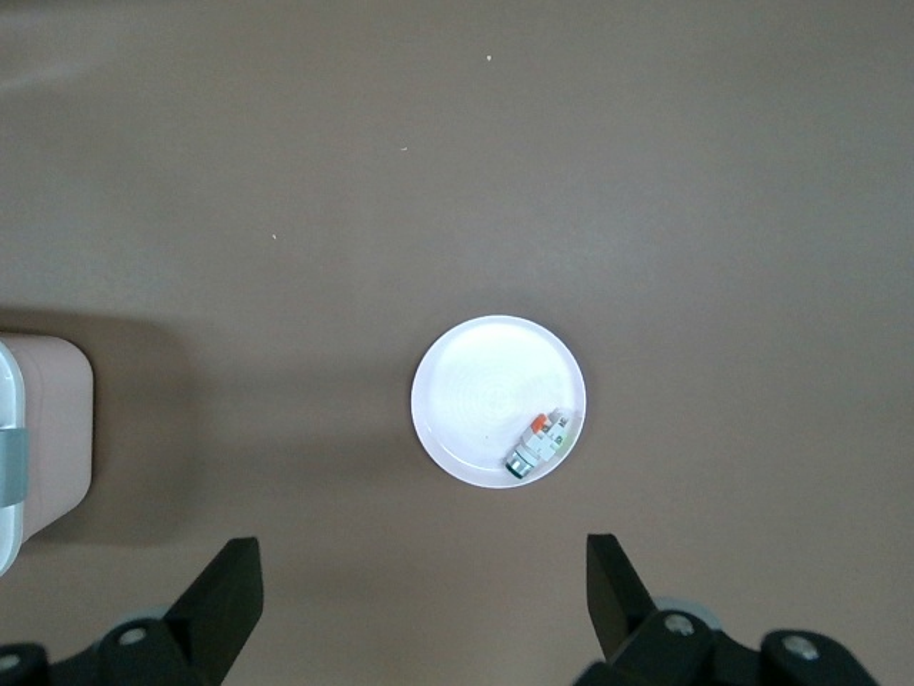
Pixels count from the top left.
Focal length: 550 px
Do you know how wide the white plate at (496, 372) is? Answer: 18.4 centimeters
